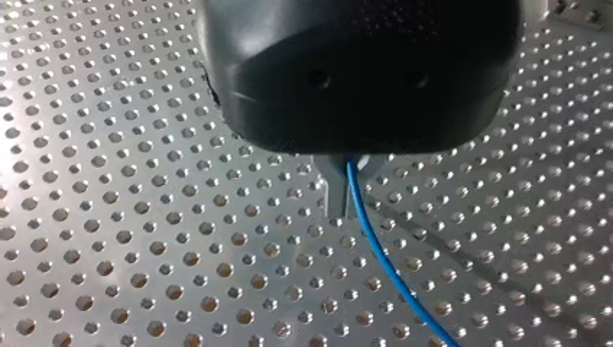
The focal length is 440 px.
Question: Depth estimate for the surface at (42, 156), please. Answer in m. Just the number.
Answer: 0.272

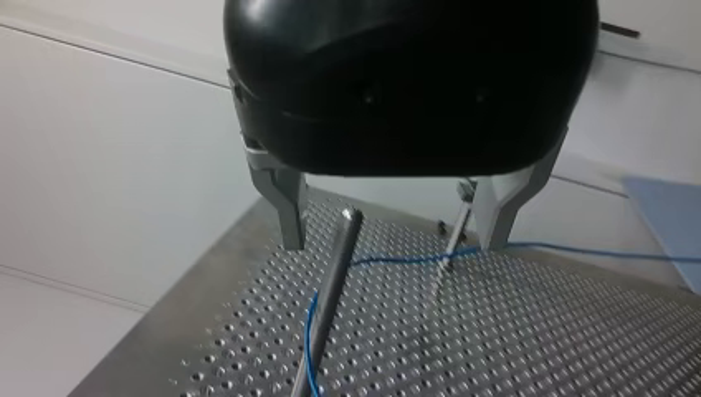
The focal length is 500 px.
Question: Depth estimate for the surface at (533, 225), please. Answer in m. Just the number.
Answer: 1.207

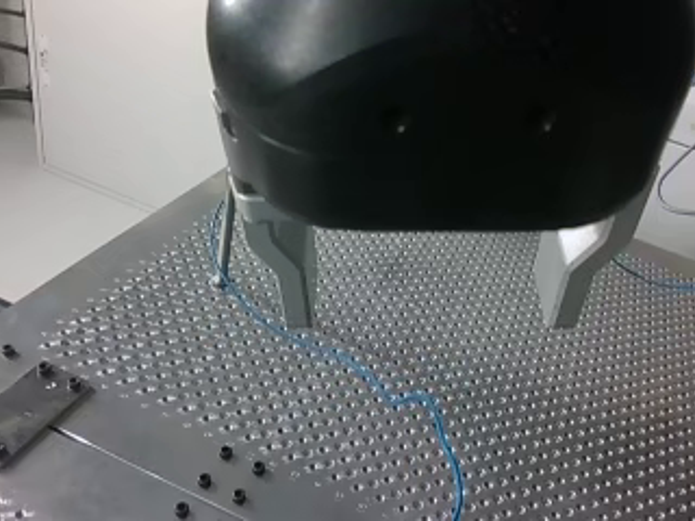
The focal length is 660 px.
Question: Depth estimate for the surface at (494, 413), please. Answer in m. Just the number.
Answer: 0.632

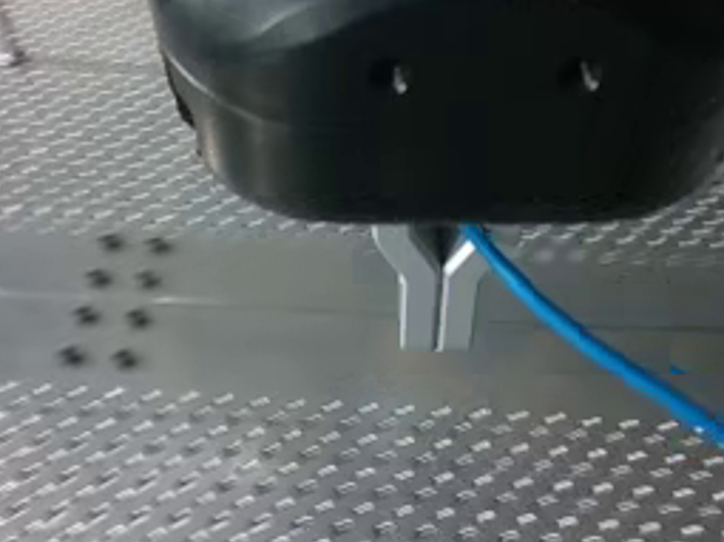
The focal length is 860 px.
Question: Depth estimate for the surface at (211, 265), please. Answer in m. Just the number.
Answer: 0.540

